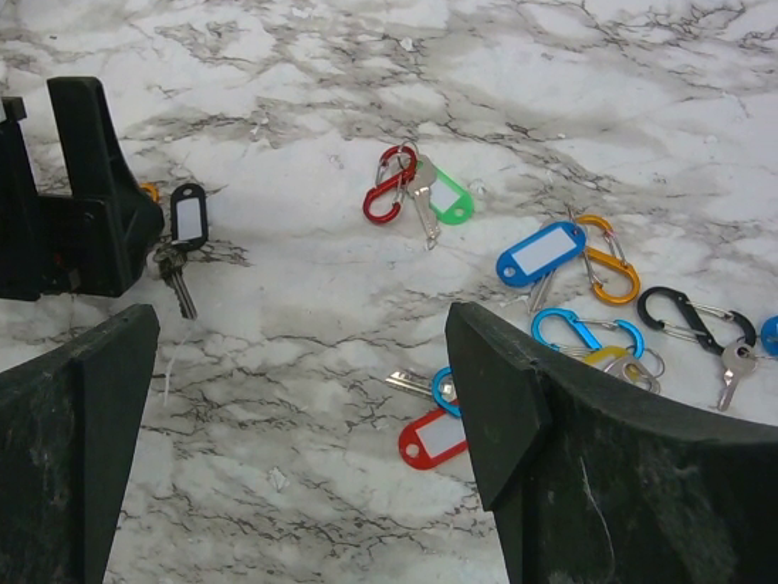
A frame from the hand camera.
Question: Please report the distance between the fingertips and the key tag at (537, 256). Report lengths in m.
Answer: 0.183 m.

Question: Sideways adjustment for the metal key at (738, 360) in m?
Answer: 0.198 m to the right.

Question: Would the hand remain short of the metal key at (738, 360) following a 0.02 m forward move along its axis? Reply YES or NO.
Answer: YES.

